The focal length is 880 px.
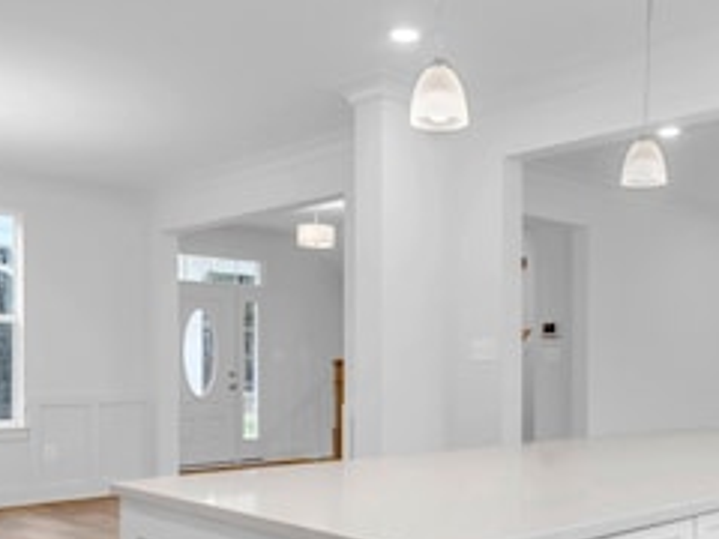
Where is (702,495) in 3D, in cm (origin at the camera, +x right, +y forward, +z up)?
(77, 182, -50)

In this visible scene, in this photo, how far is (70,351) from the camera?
779 centimetres

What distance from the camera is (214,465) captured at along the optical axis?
944cm

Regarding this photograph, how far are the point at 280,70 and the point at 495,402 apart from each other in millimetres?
2062

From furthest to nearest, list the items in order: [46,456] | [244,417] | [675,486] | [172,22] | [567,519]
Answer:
[244,417] → [46,456] → [172,22] → [675,486] → [567,519]

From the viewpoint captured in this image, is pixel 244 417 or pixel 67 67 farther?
pixel 244 417

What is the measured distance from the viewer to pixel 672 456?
2.58 metres

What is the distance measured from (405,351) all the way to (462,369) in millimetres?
370

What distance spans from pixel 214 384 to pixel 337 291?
6.19ft

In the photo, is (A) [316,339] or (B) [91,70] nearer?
(B) [91,70]

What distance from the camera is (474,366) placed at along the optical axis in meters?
4.73

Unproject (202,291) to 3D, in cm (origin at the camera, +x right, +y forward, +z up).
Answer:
(-158, 950, -28)

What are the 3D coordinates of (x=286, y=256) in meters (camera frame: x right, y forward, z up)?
(-0.75, 10.05, 0.10)

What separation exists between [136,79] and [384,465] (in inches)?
127

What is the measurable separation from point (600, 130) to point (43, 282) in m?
5.10

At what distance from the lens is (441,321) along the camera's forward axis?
15.9ft

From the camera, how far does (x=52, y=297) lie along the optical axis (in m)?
7.73

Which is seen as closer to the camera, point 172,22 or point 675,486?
point 675,486

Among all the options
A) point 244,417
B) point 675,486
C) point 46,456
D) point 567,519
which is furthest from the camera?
point 244,417

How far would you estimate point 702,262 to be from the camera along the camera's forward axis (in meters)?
7.83

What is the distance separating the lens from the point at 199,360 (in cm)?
949

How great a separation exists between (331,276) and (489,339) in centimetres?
590

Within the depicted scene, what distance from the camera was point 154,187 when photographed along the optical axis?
26.3 feet
